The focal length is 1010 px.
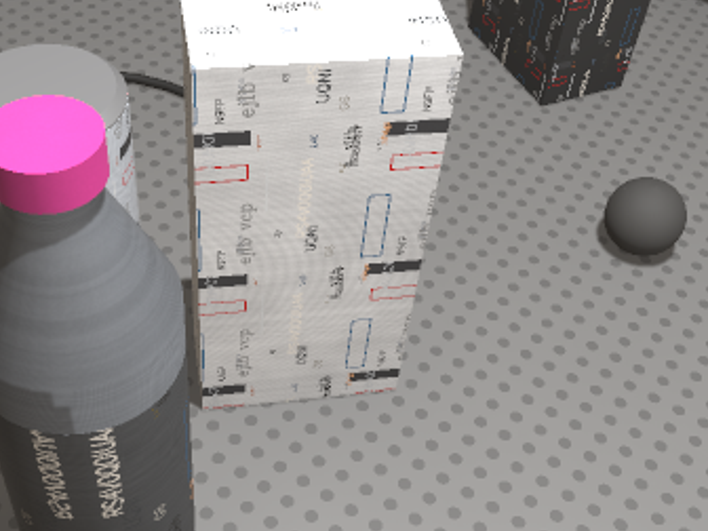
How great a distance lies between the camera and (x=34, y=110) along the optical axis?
0.814 ft

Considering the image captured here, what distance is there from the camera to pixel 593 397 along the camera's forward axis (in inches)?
18.15

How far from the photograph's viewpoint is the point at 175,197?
0.53 m

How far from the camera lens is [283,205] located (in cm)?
35.6

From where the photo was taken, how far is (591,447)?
1.450 feet

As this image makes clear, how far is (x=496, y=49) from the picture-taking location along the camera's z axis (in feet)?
2.08

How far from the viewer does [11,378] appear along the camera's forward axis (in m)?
0.27

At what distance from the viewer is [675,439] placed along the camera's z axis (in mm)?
449

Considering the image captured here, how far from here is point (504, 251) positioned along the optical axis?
520 millimetres
